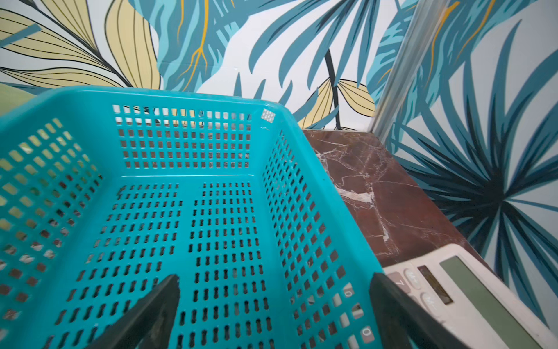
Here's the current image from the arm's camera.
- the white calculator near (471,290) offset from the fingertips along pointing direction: 2.2 in
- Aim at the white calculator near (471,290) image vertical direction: down
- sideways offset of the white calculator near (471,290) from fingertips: right by 7.1 in
